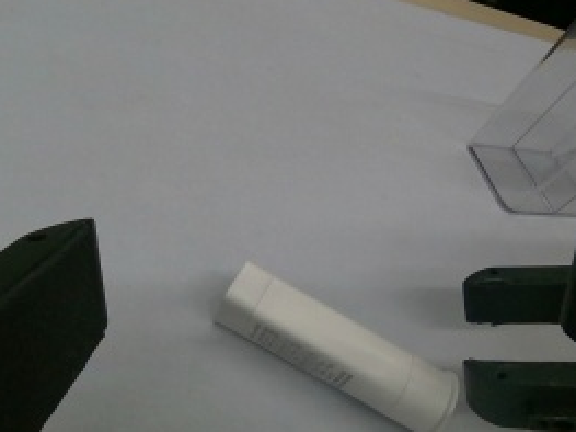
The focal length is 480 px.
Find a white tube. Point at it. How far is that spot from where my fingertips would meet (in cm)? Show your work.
Where the fingertips would meet: pixel (344, 241), depth ≈ 11.2 cm
White tube: pixel (277, 316), depth ≈ 16.7 cm
Forward = object depth − fingertip depth = 16.7 − 11.2 = 5.5 cm
Right of the fingertips ≈ -1.9 cm
Down from the fingertips ≈ 2.7 cm
Straight-line distance = √(forward² + right² + down²) = √(5.5² + (-1.9)² + 2.7²) = 6.4 cm
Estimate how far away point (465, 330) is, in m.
0.223
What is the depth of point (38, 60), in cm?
22.0
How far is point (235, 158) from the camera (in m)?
0.231
